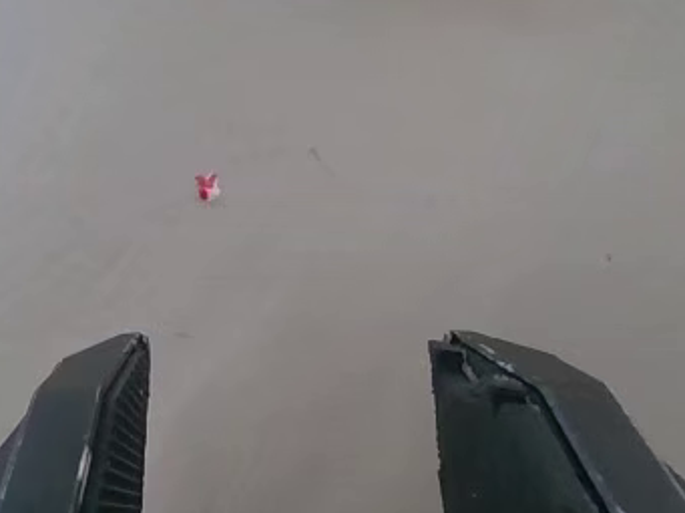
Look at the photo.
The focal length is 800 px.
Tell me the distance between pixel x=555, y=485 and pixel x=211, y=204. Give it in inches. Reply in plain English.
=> That's roughly 4.3 in.
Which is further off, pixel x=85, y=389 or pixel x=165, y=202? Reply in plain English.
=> pixel x=165, y=202
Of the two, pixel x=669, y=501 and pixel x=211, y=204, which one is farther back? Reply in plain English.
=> Pixel x=211, y=204, I'd say.
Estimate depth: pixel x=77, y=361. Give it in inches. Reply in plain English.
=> Roughly 3.1 in from the viewpoint.
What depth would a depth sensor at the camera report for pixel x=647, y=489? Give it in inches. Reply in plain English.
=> Approximately 2.6 in.
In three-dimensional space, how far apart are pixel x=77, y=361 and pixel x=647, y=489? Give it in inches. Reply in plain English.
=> About 2.1 in apart.
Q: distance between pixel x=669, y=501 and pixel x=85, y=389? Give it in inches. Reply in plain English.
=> 2.0 in or so.
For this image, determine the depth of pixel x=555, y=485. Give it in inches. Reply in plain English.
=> Estimated at 2.7 in.
